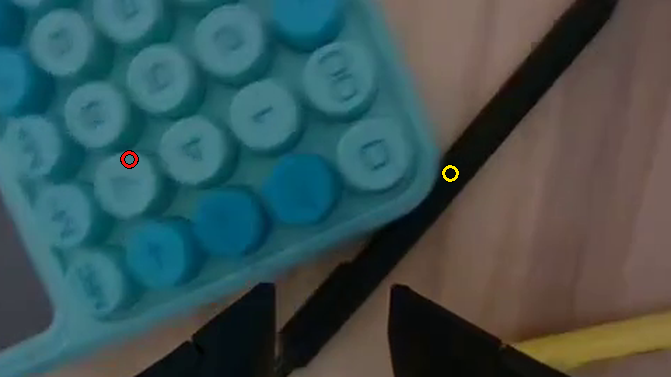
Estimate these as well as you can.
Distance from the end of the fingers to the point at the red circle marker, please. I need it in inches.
2.5
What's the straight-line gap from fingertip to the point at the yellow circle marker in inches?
1.9
